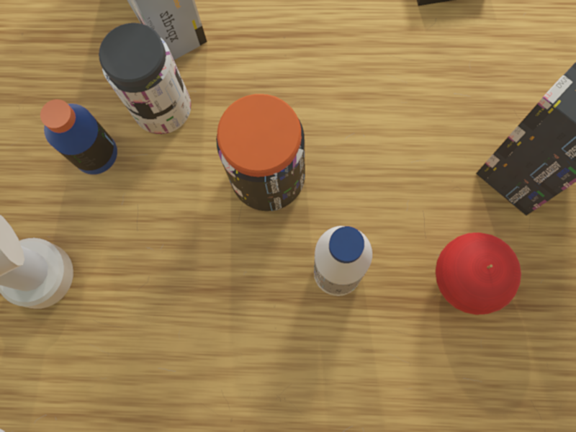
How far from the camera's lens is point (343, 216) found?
690 millimetres

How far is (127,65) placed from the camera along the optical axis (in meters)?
0.591

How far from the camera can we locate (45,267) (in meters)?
0.646

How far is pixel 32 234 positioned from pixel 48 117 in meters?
0.160

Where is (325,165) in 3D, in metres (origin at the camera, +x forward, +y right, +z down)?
(0.705, 0.042, -0.058)

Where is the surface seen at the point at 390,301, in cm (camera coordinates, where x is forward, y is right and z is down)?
(66.7, 11.1, 9.2)

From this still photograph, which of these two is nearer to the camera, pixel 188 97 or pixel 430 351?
pixel 430 351

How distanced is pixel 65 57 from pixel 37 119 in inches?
3.33

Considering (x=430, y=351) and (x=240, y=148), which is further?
(x=430, y=351)

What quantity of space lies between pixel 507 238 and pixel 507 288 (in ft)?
0.320

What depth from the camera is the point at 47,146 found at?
72.1cm

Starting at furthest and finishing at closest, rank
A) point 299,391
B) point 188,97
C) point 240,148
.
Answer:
point 188,97 > point 299,391 > point 240,148

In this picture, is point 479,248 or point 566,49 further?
point 566,49

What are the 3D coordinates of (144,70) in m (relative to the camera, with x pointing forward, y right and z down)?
(0.589, -0.137, -0.139)

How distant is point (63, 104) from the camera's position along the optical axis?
0.606 metres

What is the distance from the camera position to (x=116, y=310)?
26.51 inches

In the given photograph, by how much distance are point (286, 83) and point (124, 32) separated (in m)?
0.205

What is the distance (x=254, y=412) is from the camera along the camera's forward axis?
644mm

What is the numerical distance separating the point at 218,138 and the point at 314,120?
181mm

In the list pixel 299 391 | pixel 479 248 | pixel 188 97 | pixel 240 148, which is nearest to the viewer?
pixel 240 148

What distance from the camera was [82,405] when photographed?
651 mm

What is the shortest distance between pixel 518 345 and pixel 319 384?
0.706ft

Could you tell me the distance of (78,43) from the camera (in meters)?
0.751
